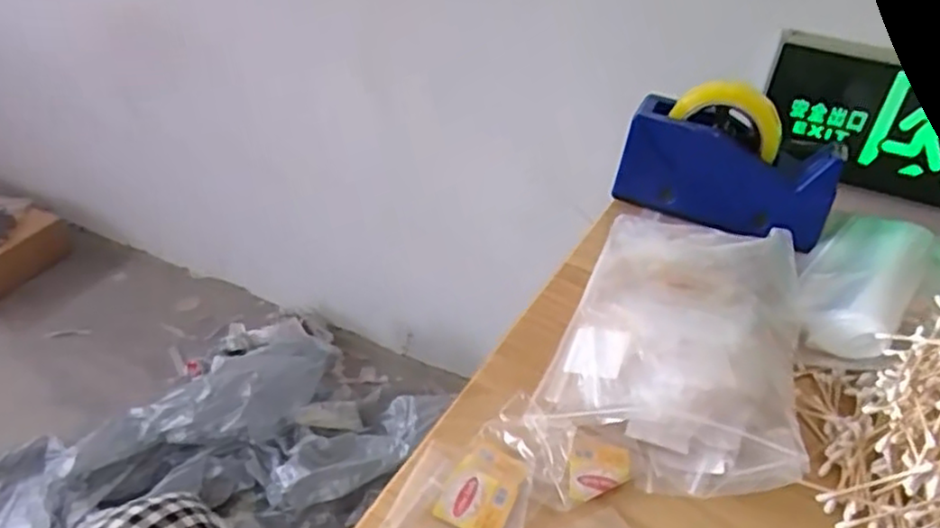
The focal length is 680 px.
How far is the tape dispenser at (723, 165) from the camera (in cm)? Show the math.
Edge pixels: (628, 127), (837, 186)
True span: about 21.3 cm
Apparent span = sqrt((837 - 628)^2 + (186 - 127)^2) = 217 px
Depth = focal length * true span / apparent span = 680 * 21.3 / 217 = 66.7 cm
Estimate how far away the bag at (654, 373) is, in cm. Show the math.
Edge pixels: (661, 218), (661, 494)
True span: about 21.7 cm
Apparent span = 494 - 218 = 276 px
Depth = focal length * true span / apparent span = 680 * 21.7 / 276 = 53.5 cm
